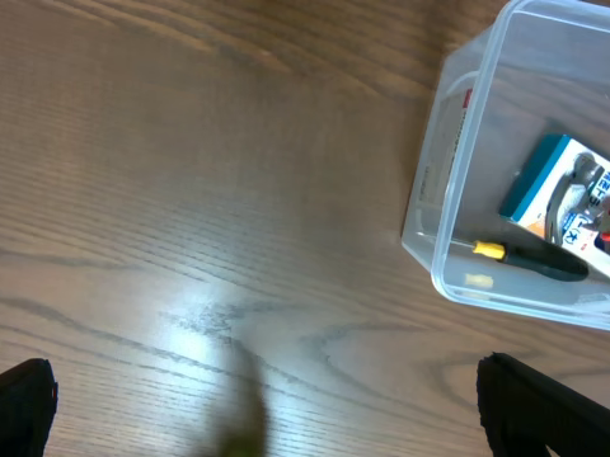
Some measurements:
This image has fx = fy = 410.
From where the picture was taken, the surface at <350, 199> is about 0.345m away.
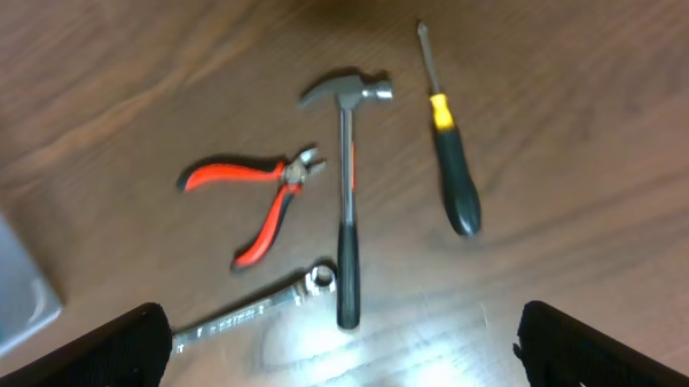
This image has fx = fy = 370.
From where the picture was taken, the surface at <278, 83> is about 0.268m away.
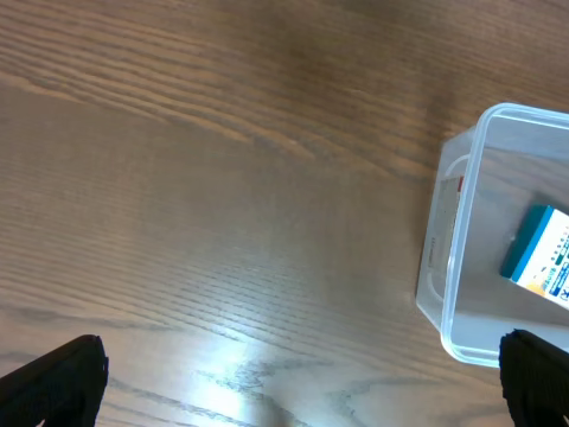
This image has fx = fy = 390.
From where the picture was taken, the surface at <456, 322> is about 0.347m away.
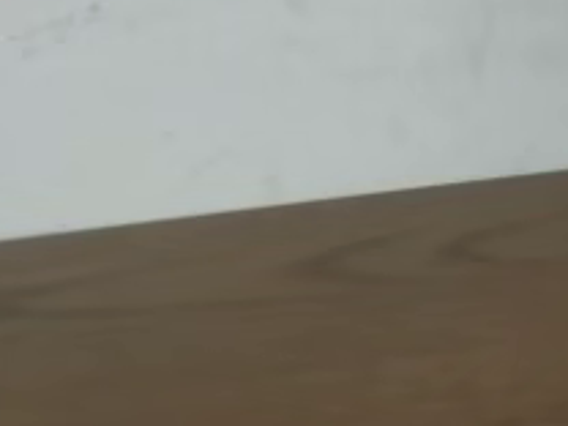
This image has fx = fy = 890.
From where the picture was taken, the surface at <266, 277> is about 0.534m away.
